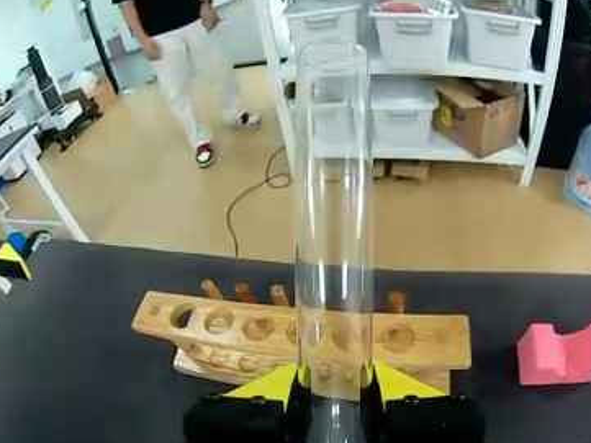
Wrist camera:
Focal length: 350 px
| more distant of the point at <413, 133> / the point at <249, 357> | the point at <413, 133> |
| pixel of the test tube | <336, 299> |
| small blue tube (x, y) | no small blue tube visible |
